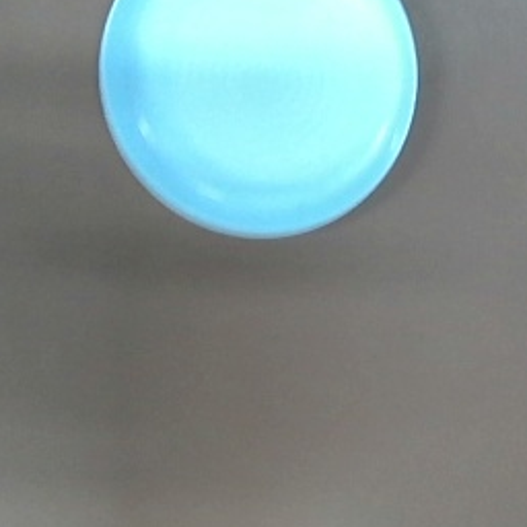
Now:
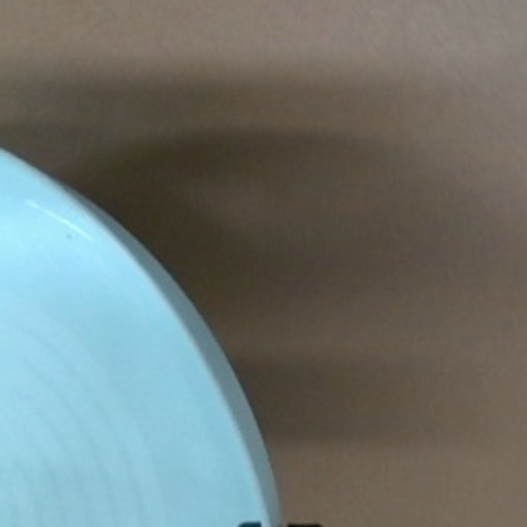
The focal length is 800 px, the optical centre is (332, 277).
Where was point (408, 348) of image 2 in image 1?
[460, 38]
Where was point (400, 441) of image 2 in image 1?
[454, 93]
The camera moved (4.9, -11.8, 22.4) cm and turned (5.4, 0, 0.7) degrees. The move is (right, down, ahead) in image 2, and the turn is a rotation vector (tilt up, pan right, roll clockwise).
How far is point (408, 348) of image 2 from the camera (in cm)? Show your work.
Match in image 1: (460, 38)
Lens distortion: small
Without the rotation = (460, 38) rotated by (-5.4, 0, -0.7) degrees = (455, 117)
Disparity in y = 117 − 348 = -231 px
Pixels from centre = 117 − 277 = -160 px
Depth = (focal length × move down − pixels from centre × move ahead) / disparity = (800 × (-11.8) − (-160) × 22.4) / (-231) = (-9440 − (-3584)) / (-231) = -5856 / (-231) = 25.4 cm
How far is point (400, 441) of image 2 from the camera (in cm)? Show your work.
Match in image 1: (454, 93)
Lens distortion: small
Without the rotation = (454, 93) rotated by (-5.4, 0, -0.7) degrees = (450, 169)
Disparity in y = 169 − 441 = -272 px
Pixels from centre = 169 − 277 = -108 px
Depth = (focal length × move down − pixels from centre × move ahead) / disparity = (800 × (-11.8) − (-108) × 22.4) / (-272) = (-9440 − (-2419.2)) / (-272) = -7020.8 / (-272) = 25.8 cm
